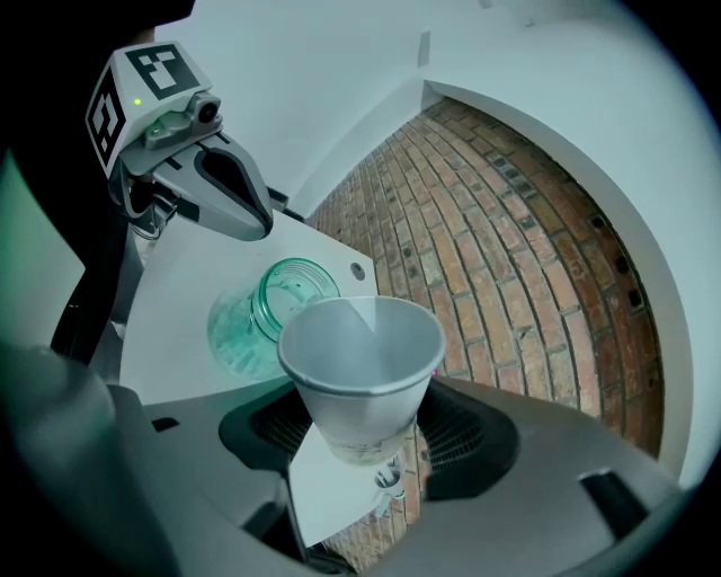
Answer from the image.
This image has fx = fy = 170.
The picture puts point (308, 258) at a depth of 44.2 cm.
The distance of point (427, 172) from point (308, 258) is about 58.5 cm.
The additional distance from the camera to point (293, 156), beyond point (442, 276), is 56.5 cm.
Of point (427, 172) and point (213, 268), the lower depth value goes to point (213, 268).
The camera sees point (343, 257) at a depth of 54.8 cm.
